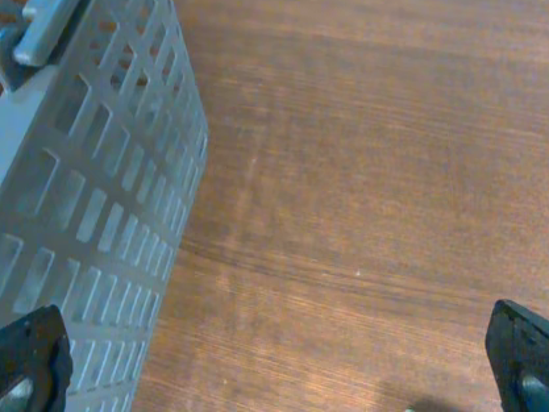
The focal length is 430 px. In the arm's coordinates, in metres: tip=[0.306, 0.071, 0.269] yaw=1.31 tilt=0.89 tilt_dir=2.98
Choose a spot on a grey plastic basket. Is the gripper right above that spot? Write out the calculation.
Grey plastic basket: pixel (55, 232)
Spot straight below the gripper: (321, 360)
Offset right in the image: about -0.107 m
Offset up in the image: about 0.046 m
Image right, in the arm's axes = (cos(yaw), sin(yaw)) = (cos(1.31), sin(1.31)) = (0.258, 0.966)
Image up, in the arm's axes = (-sin(yaw), cos(yaw)) = (-0.966, 0.258)
Move = offset right * image right + offset up * image up = -0.107 * (0.258, 0.966) + 0.046 * (-0.966, 0.258) = (-0.072, -0.091) m
Target = tip + move = (0.306, 0.071) + (-0.072, -0.091) = (0.234, -0.020) m
Length of the move = sqrt((-0.072)^2 + (-0.091)^2) = 0.116 m
Lined up (within 0.02 m)? 0.116 >= 0.02, so no
